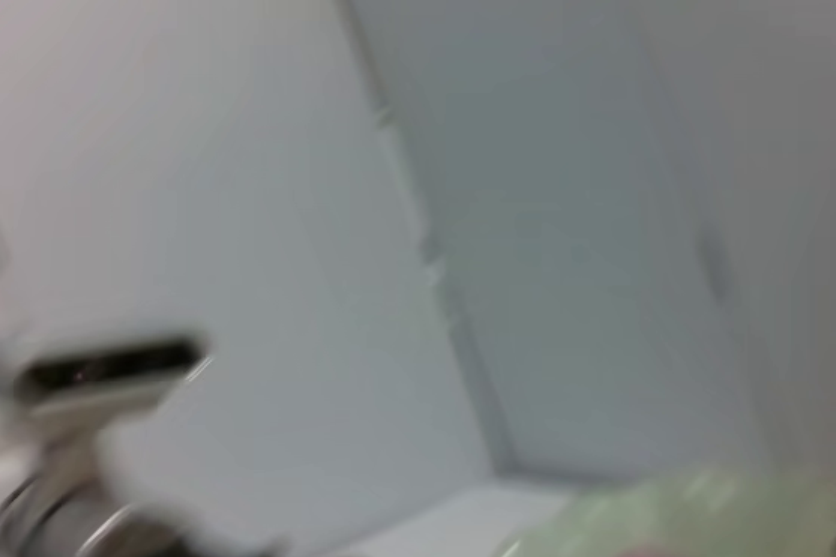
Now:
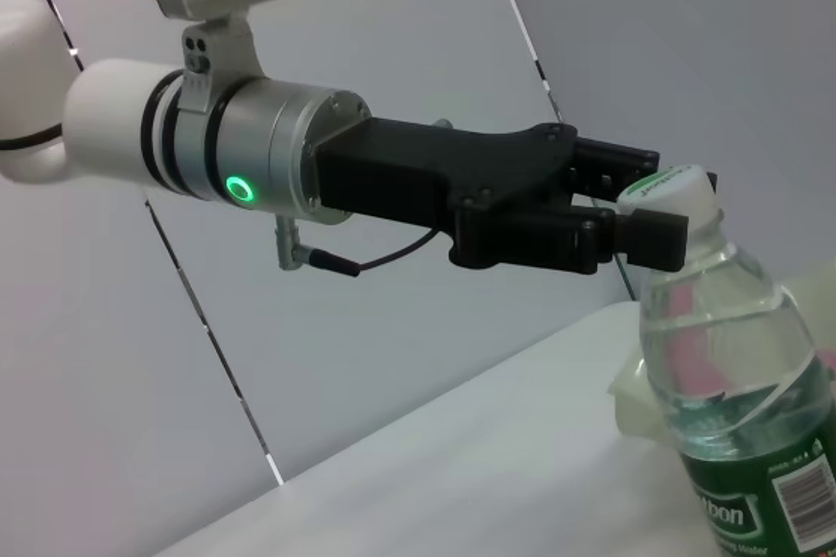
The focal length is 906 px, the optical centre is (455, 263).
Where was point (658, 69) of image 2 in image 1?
[539, 273]
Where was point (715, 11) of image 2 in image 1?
[590, 232]
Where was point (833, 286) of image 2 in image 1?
[677, 498]
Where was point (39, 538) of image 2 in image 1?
out of view
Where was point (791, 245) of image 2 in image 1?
[647, 449]
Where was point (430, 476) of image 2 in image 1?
out of view
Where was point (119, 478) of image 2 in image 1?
out of view
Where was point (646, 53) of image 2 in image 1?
[530, 257]
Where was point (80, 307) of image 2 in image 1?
out of view
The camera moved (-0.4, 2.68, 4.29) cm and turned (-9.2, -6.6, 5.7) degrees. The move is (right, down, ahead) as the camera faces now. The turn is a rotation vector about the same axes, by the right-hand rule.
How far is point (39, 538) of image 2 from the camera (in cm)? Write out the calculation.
In image 1: out of view, so can't triangulate
Estimated depth ≈ 76.6 cm
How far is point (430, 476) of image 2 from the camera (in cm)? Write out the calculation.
In image 1: out of view, so can't triangulate
Estimated depth ≈ 68.6 cm
